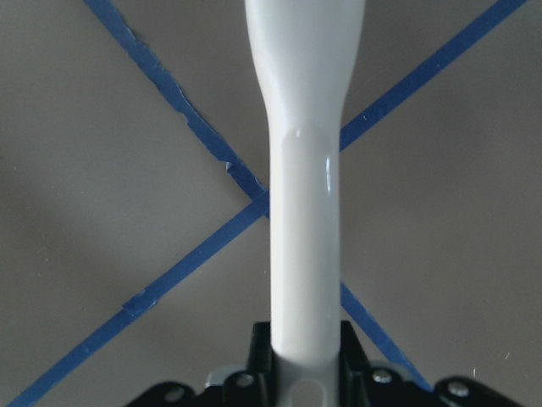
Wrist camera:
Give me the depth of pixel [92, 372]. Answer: around 0.236 m
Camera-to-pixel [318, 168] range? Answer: around 0.124 m
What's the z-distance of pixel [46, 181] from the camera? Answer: around 0.206 m
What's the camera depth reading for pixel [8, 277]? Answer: around 0.217 m
